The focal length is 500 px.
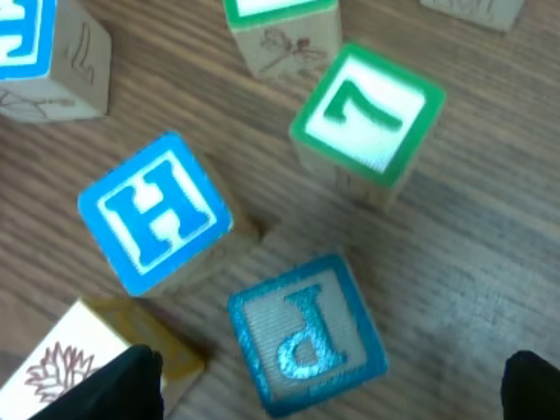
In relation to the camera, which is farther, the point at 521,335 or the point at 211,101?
the point at 211,101

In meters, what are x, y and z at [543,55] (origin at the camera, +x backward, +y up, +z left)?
(-0.145, 0.049, -0.083)

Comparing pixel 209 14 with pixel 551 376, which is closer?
pixel 551 376

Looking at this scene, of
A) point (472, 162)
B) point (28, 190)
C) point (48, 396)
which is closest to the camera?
point (48, 396)

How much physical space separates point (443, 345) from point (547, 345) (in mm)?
29

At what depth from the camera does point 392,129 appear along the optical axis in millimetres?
118

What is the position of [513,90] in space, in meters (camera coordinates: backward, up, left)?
(-0.145, 0.037, -0.073)

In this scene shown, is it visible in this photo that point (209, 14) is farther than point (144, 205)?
Yes

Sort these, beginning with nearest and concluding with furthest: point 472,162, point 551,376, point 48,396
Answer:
point 551,376
point 48,396
point 472,162

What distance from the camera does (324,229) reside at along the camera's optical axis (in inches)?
5.80

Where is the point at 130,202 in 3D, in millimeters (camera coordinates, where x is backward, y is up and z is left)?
(-126, 2, 36)

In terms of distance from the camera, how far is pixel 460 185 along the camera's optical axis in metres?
0.143

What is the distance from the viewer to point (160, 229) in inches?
4.87

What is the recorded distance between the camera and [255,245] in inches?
5.85

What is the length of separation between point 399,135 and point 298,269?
4.0cm

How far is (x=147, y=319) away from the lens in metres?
0.144

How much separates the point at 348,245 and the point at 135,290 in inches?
2.33

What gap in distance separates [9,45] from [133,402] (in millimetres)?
104

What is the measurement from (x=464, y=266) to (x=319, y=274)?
0.164ft

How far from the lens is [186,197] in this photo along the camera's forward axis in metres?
0.124

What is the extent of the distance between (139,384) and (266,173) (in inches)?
3.09

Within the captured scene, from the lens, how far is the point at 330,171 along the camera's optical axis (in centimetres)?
13.2

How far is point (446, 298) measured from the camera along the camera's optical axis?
138mm
